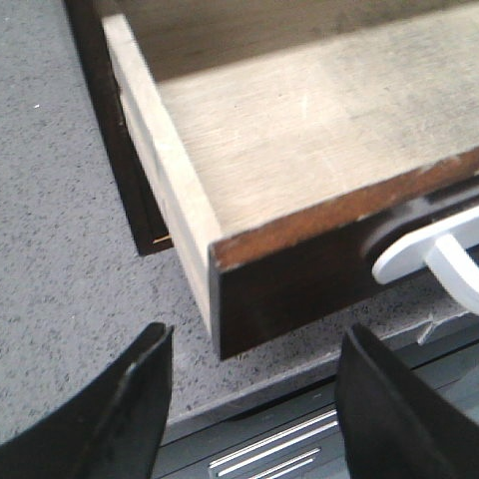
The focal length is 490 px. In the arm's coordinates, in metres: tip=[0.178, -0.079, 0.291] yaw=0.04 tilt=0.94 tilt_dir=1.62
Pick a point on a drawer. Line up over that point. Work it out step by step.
Drawer: pixel (303, 132)
Where the gripper would land: (248, 467)
Offset right in the picture ~ 0.023 m
Offset up in the picture ~ 0.141 m
Picture right, in the arm's axes = (cos(yaw), sin(yaw)) = (cos(0.04), sin(0.04)) = (0.999, 0.040)
Picture up, in the arm's axes = (-sin(yaw), cos(yaw)) = (-0.040, 0.999)
Move = offset right * picture right + offset up * picture up = 0.023 * (0.999, 0.040) + 0.141 * (-0.040, 0.999) = (0.017, 0.142) m
Goal = tip + move = (0.178, -0.079) + (0.017, 0.142) = (0.195, 0.063) m
Length of the move = sqrt(0.017**2 + 0.142**2) = 0.143 m
Already lined up (within 0.02 m)? 0.143 >= 0.02, so no
